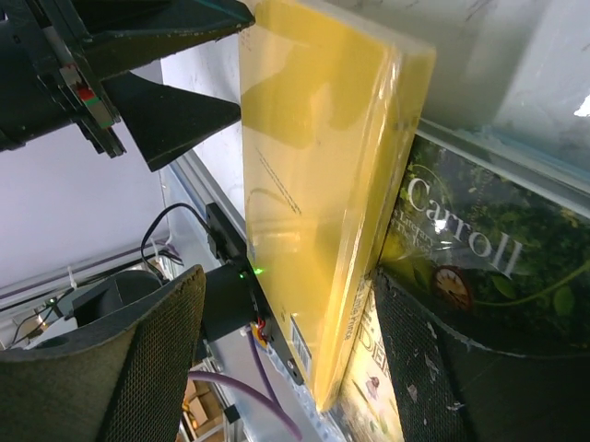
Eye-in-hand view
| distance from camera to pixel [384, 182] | 5 inches |
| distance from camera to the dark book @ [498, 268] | 4 inches |
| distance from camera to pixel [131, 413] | 3 inches |
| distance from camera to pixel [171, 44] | 6 inches |
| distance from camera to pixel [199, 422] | 121 inches |
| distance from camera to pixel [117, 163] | 21 inches |
